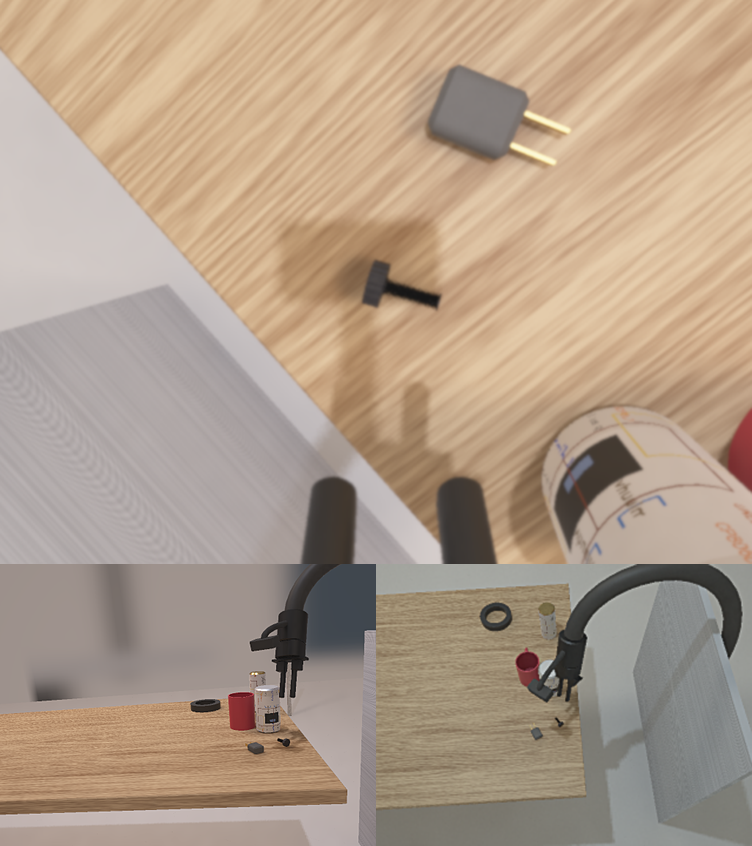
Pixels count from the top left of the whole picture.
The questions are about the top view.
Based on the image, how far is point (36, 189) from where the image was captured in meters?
1.00

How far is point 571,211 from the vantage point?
0.22 metres

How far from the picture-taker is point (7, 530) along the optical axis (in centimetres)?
47.7

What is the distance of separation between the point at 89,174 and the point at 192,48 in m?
0.87

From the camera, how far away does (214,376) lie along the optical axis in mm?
907

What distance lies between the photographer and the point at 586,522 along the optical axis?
176mm

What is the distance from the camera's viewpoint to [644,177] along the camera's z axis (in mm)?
217

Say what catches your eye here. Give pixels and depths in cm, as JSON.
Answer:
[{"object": "can", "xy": [665, 520], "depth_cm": 15.1}, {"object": "plug", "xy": [483, 115], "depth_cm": 20.4}, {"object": "bolt", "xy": [385, 287], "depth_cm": 22.3}]

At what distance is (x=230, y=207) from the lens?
239 mm

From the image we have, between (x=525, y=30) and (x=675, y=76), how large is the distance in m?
0.06

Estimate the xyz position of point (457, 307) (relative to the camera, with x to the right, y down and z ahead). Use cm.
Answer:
(3.5, 1.1, 23.3)

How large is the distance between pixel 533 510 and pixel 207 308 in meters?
0.84

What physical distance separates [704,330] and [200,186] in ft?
0.72

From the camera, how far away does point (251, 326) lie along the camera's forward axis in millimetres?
245

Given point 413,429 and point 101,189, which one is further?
point 101,189

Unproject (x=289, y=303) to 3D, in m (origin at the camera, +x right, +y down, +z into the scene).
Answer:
(-0.038, 0.009, 0.242)
